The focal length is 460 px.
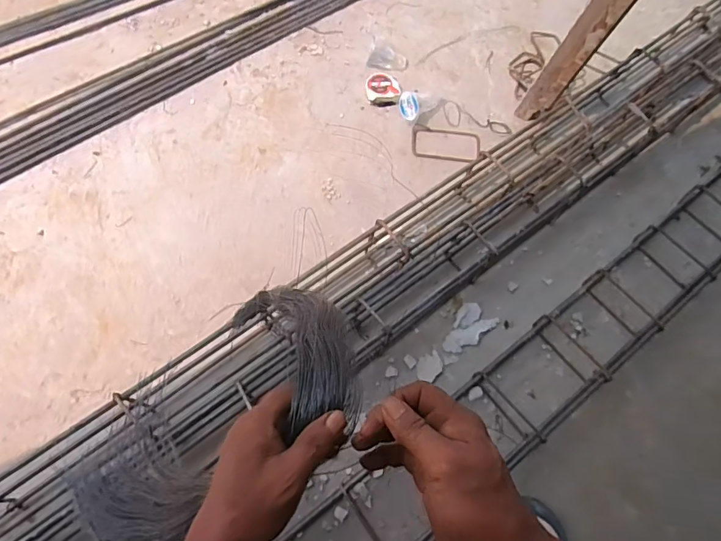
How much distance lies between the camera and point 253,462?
0.312 metres

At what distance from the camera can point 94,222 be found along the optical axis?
974 mm

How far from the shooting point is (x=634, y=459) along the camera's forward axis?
83.2 cm

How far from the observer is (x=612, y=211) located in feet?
3.387

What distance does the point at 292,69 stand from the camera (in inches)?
46.76

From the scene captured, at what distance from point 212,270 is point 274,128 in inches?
15.30

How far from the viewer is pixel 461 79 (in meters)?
1.211

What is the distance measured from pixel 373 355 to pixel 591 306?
450 millimetres

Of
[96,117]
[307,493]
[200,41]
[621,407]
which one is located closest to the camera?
[307,493]

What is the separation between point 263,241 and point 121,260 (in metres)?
0.289

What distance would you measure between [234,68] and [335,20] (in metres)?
0.325

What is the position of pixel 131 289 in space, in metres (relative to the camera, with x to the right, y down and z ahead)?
(-0.455, 0.038, 0.915)

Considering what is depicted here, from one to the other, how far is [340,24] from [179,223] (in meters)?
0.733

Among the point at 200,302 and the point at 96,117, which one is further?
the point at 96,117

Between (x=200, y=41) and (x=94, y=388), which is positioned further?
(x=200, y=41)

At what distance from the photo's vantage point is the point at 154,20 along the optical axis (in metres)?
1.263

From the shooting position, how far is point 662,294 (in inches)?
38.14

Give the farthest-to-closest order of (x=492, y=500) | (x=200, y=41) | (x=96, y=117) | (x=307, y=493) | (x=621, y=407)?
(x=200, y=41), (x=96, y=117), (x=621, y=407), (x=307, y=493), (x=492, y=500)

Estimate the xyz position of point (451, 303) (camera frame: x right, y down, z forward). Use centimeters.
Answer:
(18.2, 6.6, 91.6)

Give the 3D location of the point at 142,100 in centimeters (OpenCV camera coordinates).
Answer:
(-53.8, -41.9, 113.7)

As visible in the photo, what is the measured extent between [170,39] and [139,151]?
38.3cm

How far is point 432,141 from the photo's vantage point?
3.629 ft
